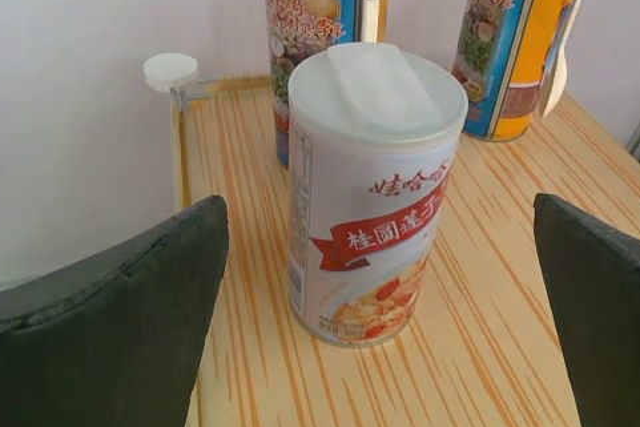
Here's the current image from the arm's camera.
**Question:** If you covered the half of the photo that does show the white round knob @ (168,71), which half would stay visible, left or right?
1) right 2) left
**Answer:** 1

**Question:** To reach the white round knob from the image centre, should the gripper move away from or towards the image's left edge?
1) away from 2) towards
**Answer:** 2

